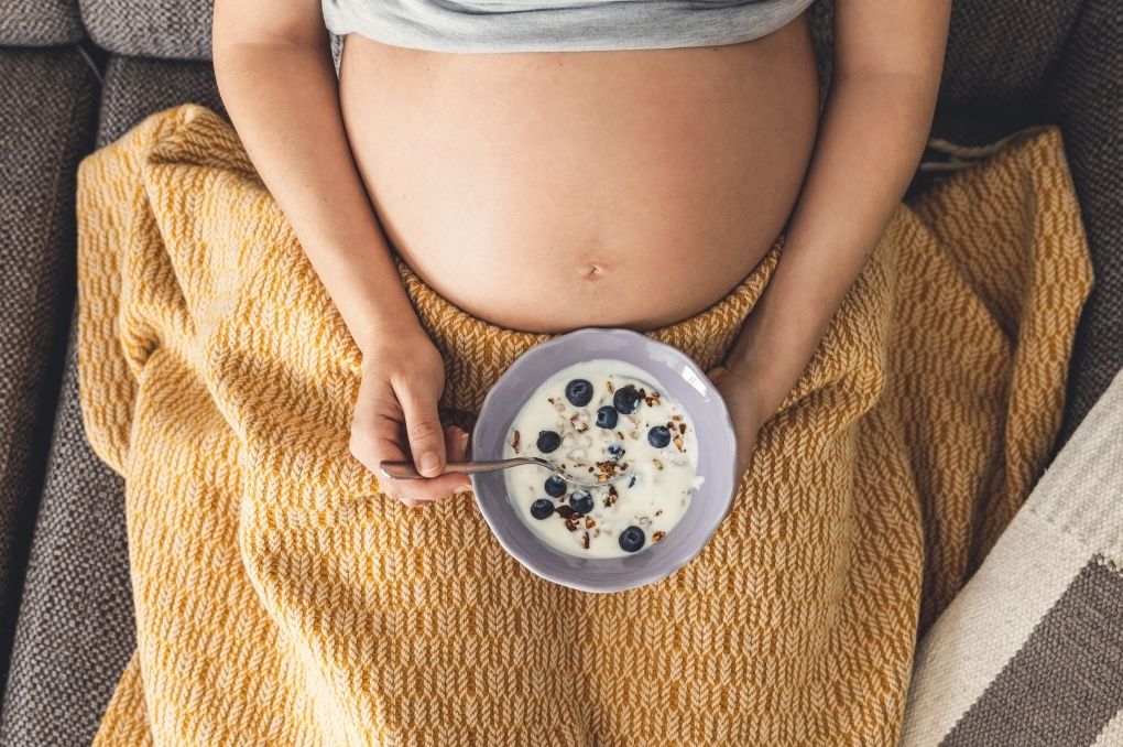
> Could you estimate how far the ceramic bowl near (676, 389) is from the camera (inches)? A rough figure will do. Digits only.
30
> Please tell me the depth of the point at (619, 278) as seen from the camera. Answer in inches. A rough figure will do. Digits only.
31
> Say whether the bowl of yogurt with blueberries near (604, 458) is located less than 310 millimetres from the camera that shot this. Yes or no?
No.
